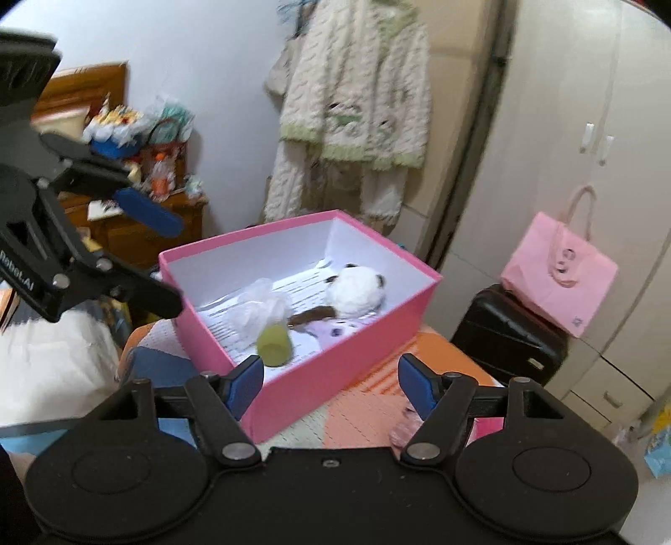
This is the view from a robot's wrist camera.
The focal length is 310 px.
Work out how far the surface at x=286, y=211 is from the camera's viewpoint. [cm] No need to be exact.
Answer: Somewhere near 106 cm.
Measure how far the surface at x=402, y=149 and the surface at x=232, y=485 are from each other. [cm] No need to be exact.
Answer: Somewhere around 115 cm.
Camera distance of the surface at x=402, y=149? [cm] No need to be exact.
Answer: The surface at x=402, y=149 sits about 102 cm away.
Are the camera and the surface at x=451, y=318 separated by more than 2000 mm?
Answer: Nope.
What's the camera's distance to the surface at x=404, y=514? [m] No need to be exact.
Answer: Approximately 0.04 m.
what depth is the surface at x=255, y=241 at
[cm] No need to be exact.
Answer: It's roughly 40 cm from the lens.
